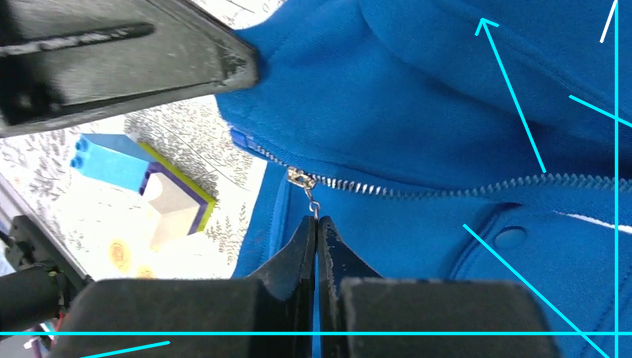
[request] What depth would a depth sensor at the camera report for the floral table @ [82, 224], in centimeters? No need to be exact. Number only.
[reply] 35
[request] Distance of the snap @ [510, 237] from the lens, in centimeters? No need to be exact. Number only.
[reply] 16
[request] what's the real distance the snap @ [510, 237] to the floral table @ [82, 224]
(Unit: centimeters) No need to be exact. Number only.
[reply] 40
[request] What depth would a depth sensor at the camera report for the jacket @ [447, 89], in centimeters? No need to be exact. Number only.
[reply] 12
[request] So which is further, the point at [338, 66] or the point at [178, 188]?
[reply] point at [178, 188]
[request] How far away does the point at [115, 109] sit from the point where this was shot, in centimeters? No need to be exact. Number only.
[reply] 11
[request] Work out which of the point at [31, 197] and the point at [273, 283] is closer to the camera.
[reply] point at [273, 283]
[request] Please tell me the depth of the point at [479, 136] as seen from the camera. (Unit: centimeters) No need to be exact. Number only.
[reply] 13
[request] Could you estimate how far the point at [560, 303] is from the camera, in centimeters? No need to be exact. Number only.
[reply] 16
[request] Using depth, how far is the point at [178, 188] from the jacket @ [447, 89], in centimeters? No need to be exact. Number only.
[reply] 21
